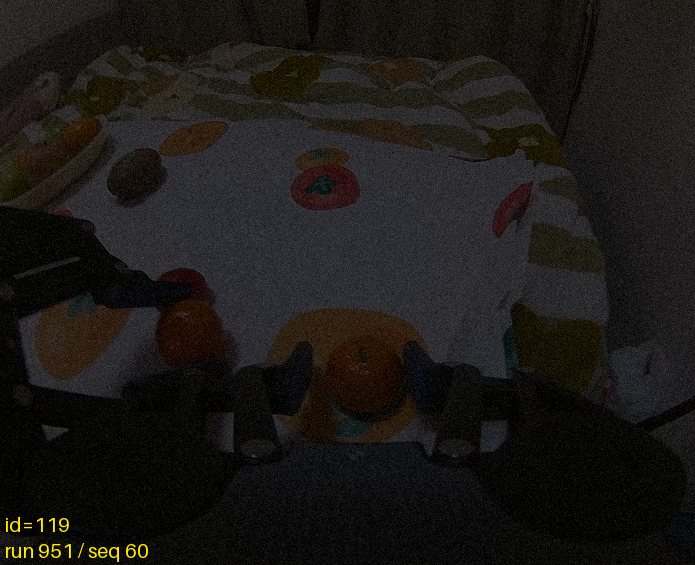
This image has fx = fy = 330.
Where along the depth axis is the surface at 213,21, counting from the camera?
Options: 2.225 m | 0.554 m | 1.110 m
1.110 m
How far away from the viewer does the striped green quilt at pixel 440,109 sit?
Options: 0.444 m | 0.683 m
0.683 m
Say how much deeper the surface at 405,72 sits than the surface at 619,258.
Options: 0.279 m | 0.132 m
0.279 m
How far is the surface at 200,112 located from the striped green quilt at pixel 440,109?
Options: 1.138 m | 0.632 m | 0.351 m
0.632 m
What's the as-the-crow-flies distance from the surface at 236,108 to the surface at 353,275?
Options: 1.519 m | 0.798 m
0.798 m
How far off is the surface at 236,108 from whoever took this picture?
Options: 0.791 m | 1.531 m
0.791 m
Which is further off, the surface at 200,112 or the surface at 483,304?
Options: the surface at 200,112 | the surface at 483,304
the surface at 200,112
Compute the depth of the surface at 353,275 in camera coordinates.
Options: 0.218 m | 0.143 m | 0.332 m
0.218 m
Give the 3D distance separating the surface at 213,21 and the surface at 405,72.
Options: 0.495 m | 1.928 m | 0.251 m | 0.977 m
0.977 m
